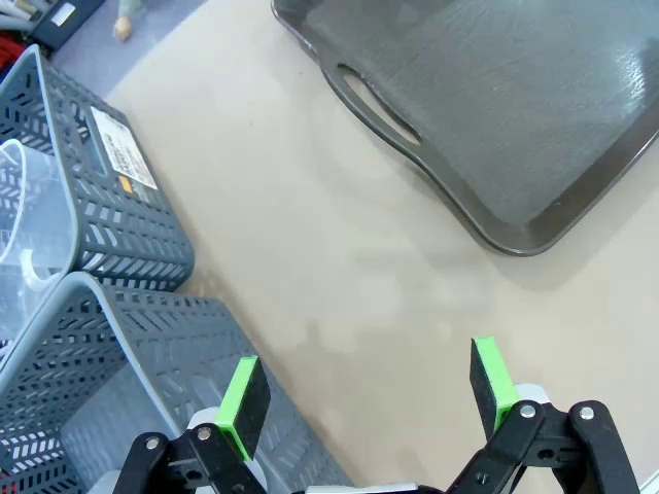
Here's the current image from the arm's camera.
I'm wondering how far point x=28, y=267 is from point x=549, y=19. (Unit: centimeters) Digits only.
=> 43.8
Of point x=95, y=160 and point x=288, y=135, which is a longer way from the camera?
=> point x=288, y=135
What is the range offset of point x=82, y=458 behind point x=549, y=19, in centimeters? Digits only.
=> 6.7
